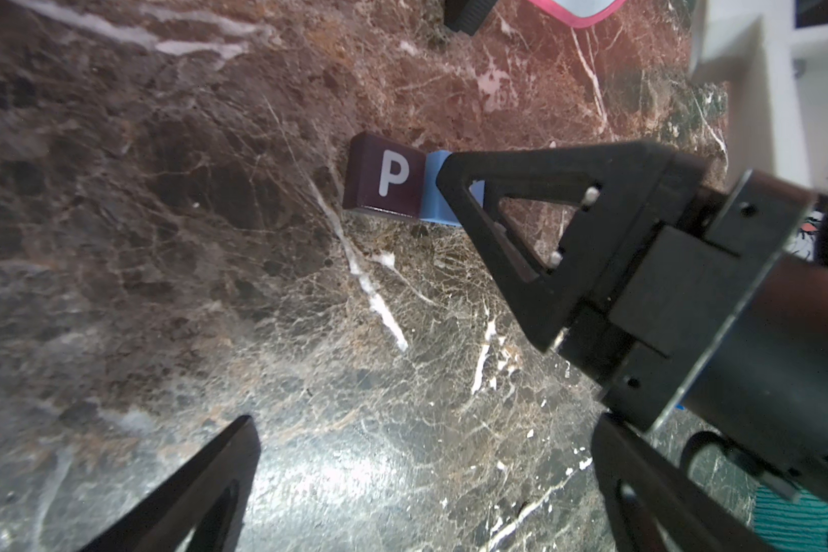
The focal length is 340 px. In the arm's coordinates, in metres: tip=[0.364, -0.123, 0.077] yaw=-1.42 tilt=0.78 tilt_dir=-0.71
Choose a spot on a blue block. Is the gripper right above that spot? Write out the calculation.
Blue block: at (437, 213)
Spot straight below the gripper: (337, 369)
Error right in the picture ≈ 0.040 m
Error up in the picture ≈ 0.062 m
Picture right, in the arm's axes = (cos(yaw), sin(yaw)) = (cos(-1.42), sin(-1.42)) = (0.150, -0.989)
Picture up, in the arm's axes = (-sin(yaw), cos(yaw)) = (0.989, 0.150)
Move = error right * picture right + error up * picture up = 0.040 * (0.150, -0.989) + 0.062 * (0.989, 0.150) = (0.067, -0.030) m
Goal = tip + move = (0.364, -0.123) + (0.067, -0.030) = (0.431, -0.153) m
Length of the move = sqrt(0.067^2 + (-0.030)^2) = 0.073 m
Lined up (within 0.02 m)? 0.073 >= 0.02, so no
